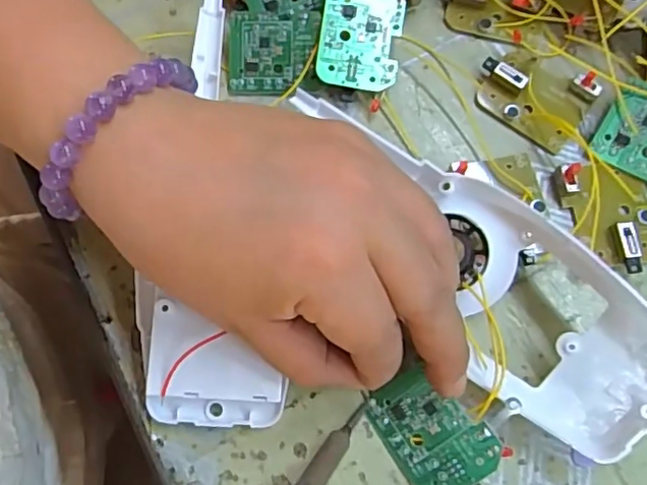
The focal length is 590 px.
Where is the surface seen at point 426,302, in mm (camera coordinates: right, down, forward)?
(30, 17, 175)

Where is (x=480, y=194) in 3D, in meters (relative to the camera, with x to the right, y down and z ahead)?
(0.058, -0.018, 0.221)

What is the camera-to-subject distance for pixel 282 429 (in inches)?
8.55

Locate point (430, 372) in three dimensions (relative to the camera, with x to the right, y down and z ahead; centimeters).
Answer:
(3.5, 4.2, 19.6)

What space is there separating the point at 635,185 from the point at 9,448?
276 mm

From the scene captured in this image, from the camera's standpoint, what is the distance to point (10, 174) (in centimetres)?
37.2

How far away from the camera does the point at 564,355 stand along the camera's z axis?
212 mm

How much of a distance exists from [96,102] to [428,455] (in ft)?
0.519

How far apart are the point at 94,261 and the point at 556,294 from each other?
0.182 m

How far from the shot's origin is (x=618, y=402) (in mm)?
204

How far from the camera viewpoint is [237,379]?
8.11 inches

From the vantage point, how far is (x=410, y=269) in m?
0.169

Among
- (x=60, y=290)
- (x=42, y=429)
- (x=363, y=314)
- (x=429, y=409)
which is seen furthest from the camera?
(x=60, y=290)

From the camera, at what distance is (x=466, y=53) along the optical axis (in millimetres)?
259

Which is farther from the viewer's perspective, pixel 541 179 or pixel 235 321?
pixel 541 179

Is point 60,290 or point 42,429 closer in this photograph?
point 42,429

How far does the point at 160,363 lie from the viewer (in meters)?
0.205

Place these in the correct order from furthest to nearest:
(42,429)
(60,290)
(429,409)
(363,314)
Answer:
(60,290)
(42,429)
(429,409)
(363,314)

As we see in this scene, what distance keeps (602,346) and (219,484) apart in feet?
0.467

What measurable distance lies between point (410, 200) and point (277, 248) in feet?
0.156

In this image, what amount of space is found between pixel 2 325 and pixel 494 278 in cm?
24.9

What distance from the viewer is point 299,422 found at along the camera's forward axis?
21.8 cm

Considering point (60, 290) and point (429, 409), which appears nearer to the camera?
point (429, 409)
